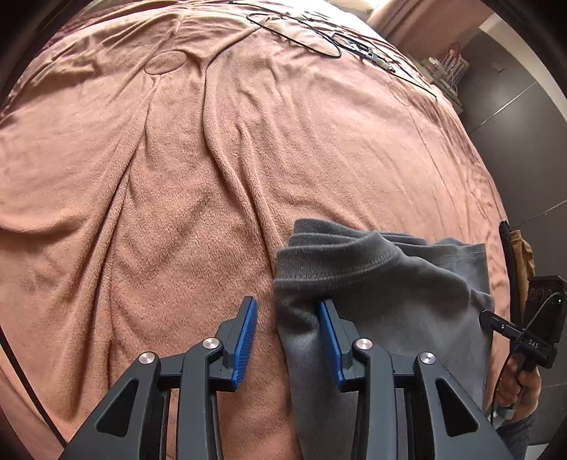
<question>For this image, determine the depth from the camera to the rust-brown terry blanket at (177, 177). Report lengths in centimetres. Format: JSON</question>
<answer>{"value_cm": 13.4}</answer>
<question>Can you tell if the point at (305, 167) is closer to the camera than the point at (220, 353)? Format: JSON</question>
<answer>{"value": false}</answer>
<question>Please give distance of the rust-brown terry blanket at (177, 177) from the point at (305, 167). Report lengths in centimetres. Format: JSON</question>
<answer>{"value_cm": 10.0}</answer>
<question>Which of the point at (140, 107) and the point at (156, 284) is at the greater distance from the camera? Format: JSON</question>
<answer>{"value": "point at (140, 107)"}</answer>
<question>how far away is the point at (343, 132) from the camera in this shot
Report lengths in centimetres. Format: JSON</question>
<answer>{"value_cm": 20.3}</answer>
